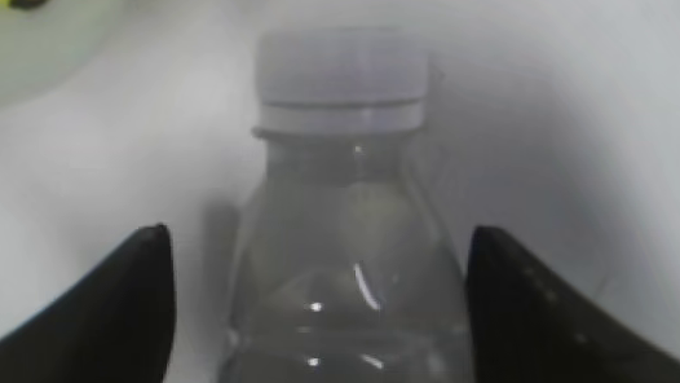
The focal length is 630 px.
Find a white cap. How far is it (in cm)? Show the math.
Location: (334, 80)
Edges: (256, 82), (428, 82)
Size in pixels = 428 - 256 = 172 px
Real size ≈ 3.8 cm
Depth = focal length × real size / size in pixels = 630 × 3.8 / 172 = 13.9 cm
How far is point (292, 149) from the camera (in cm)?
14.1
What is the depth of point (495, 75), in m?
0.142
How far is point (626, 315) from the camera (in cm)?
14.8
